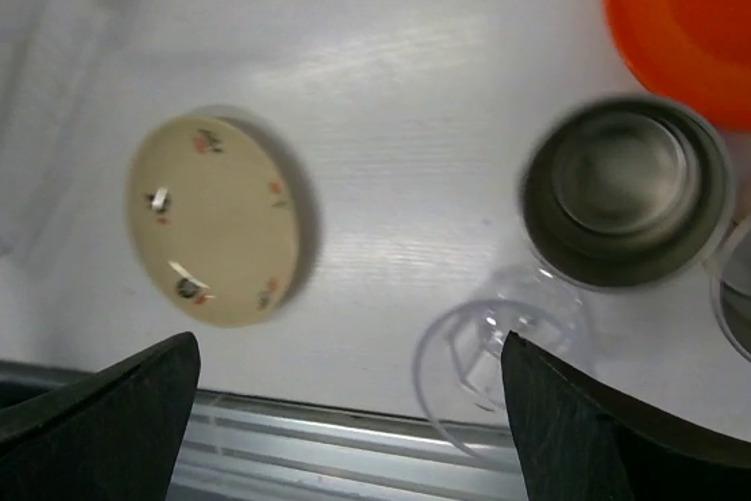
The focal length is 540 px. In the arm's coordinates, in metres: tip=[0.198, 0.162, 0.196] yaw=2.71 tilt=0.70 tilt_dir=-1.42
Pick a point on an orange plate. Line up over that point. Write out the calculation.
Orange plate: pixel (701, 27)
Going straight down, the gripper lands at: (497, 225)
Offset right in the picture ≈ 0.088 m
Offset up in the picture ≈ 0.100 m
Picture right, in the arm's axes = (cos(yaw), sin(yaw)) = (cos(2.71), sin(2.71)) = (-0.908, 0.418)
Picture up, in the arm's axes = (-sin(yaw), cos(yaw)) = (-0.418, -0.908)
Move = offset right × picture right + offset up × picture up = 0.088 × (-0.908, 0.418) + 0.100 × (-0.418, -0.908) = (-0.122, -0.054) m
New position = tip + move = (0.198, 0.162) + (-0.122, -0.054) = (0.076, 0.108) m
Length of the move = √((-0.122)² + (-0.054)²) = 0.133 m
Already lined up (within 0.02 m)? 0.133 ≥ 0.02, so no
